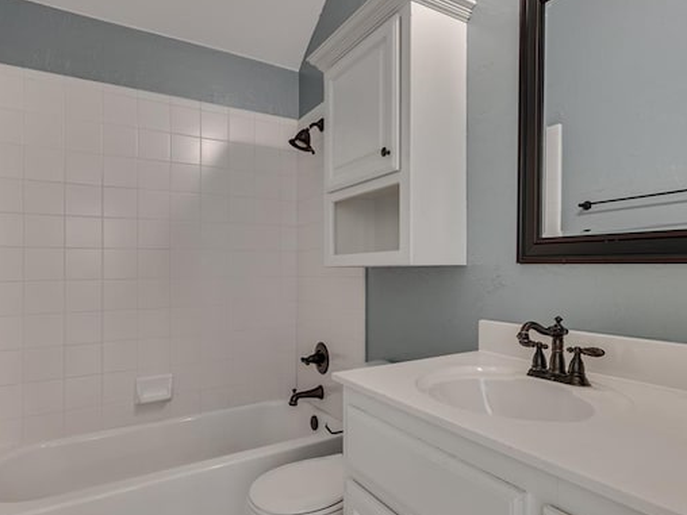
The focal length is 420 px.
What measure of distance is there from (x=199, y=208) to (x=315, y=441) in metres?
1.35

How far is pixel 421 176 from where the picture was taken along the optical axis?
133cm

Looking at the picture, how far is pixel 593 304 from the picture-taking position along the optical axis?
1.09 m

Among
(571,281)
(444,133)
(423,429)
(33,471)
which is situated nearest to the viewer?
(423,429)

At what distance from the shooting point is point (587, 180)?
3.66ft

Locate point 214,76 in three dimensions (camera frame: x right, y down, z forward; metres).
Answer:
(-0.73, -1.01, 2.37)

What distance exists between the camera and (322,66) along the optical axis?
1.73 meters

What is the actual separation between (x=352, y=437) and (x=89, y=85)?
6.76 ft

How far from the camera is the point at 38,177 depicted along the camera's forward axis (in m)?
1.93

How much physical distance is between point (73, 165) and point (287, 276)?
4.03ft

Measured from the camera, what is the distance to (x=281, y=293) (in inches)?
100.0

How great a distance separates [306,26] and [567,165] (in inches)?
71.2

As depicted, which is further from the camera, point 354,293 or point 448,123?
point 354,293

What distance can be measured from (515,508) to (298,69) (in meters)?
2.54

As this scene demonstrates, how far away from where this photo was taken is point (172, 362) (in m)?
2.21

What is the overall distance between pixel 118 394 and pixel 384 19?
2.05m

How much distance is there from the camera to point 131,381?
2114 millimetres

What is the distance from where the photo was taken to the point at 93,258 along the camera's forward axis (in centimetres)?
204

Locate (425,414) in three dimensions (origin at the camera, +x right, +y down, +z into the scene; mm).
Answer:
(153, 294, 781)

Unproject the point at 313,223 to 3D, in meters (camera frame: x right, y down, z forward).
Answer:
(-0.18, -0.19, 2.43)

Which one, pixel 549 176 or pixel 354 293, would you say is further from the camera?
pixel 354 293

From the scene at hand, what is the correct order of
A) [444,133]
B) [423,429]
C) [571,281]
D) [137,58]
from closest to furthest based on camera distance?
[423,429], [571,281], [444,133], [137,58]
